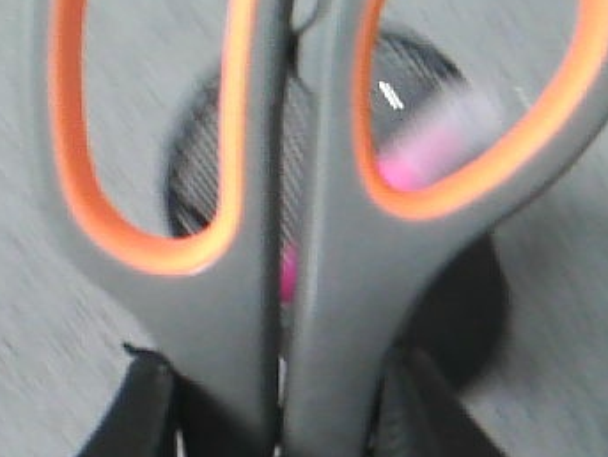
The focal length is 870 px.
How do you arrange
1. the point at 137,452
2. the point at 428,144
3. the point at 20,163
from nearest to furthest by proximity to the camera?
the point at 137,452 → the point at 428,144 → the point at 20,163

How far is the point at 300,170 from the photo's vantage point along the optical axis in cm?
12.3

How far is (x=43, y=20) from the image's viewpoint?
11.0cm

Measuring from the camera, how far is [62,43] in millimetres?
111

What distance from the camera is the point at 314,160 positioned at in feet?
0.360

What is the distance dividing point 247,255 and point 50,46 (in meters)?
0.037

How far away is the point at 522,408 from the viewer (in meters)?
0.279

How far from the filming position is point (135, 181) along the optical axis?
365mm

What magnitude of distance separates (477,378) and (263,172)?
0.638 ft

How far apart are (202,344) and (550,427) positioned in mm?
192

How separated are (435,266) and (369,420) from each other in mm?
21

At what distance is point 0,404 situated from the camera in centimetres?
32.6

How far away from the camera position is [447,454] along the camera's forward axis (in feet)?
0.287

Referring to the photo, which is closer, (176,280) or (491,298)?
(176,280)

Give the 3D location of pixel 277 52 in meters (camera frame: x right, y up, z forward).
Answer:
(-0.003, 0.022, 0.107)

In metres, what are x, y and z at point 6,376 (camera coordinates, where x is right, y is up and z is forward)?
(-0.113, -0.056, 0.331)

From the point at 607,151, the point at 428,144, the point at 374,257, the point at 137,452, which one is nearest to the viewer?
the point at 137,452

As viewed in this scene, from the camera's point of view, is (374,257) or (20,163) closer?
(374,257)

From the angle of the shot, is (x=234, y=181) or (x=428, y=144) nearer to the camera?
(x=234, y=181)

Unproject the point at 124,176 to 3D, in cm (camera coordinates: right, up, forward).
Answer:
(-7.7, 2.2, 36.8)

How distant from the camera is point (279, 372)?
0.112 metres

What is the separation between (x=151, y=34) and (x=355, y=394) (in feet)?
1.083

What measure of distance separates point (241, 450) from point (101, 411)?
8.50 inches
